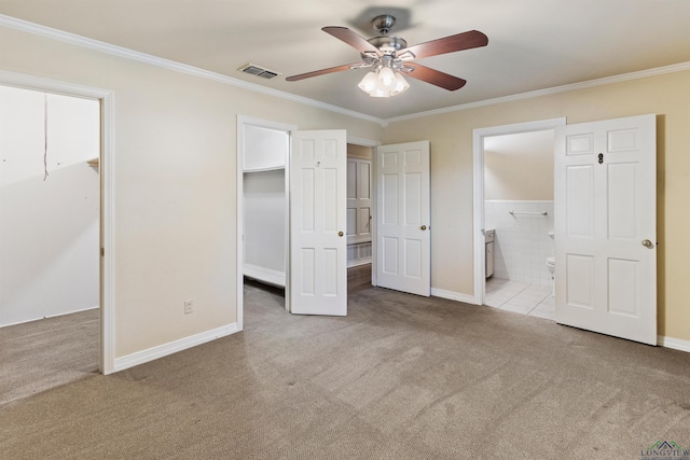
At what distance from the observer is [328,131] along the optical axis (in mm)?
3863

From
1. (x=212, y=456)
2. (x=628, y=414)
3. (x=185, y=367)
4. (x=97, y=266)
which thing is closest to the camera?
(x=212, y=456)

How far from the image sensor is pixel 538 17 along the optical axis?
2189 millimetres

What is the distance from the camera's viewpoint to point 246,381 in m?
2.47

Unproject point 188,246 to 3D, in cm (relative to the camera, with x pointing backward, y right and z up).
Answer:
(-305, -138, -14)

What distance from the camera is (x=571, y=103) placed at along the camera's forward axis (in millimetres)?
3490

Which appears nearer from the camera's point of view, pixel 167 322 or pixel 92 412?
pixel 92 412

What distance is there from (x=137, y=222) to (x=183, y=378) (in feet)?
4.14

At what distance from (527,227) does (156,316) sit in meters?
5.10

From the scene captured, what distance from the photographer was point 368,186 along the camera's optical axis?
7074 mm

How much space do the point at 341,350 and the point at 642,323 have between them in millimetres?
2703

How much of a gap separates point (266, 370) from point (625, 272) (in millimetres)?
3290

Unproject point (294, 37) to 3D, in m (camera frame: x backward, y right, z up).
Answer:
(-2.44, -0.35, 1.36)

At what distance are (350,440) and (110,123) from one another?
2736 mm

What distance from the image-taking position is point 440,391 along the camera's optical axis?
7.70 ft

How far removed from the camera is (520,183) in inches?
214

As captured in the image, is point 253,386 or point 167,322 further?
point 167,322

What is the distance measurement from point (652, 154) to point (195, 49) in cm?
388

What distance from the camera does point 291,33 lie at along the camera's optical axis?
7.86 ft

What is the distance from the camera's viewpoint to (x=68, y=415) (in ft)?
6.89

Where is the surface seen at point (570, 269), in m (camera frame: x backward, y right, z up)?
(-3.49, 2.28, -0.40)

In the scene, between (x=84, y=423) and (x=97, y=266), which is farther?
(x=97, y=266)

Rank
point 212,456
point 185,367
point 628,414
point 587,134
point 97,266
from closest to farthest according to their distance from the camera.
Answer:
point 212,456 → point 628,414 → point 185,367 → point 587,134 → point 97,266
